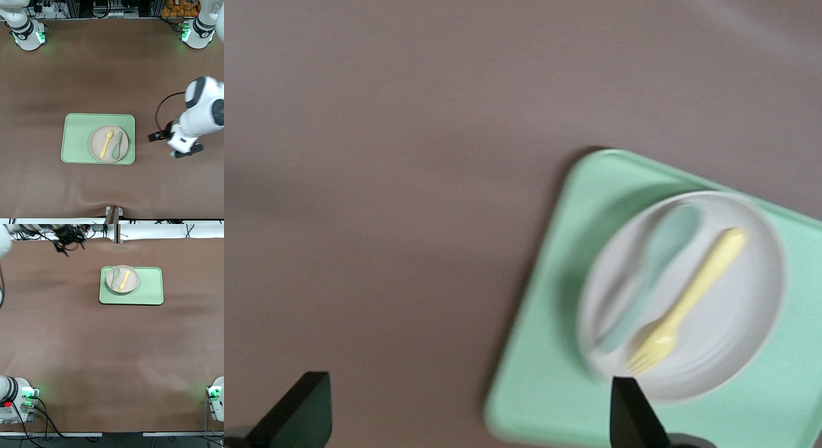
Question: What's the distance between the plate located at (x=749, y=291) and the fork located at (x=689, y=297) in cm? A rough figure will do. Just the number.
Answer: 6

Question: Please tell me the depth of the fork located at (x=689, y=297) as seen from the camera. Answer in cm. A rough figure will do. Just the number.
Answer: 42

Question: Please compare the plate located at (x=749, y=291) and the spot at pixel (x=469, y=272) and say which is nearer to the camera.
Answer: spot at pixel (x=469, y=272)

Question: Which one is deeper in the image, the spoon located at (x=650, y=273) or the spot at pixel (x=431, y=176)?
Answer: spoon located at (x=650, y=273)

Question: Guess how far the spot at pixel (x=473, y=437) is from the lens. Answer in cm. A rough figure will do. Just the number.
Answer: 42

